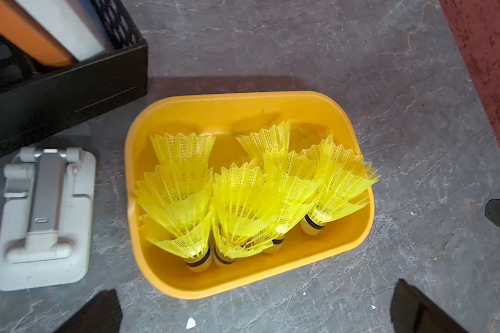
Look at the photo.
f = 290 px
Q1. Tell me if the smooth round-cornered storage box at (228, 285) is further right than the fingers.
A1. no

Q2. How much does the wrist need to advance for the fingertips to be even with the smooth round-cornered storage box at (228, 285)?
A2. 9.6 cm

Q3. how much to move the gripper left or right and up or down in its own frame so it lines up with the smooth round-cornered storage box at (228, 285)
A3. 2.3 cm to the left; 11.6 cm down

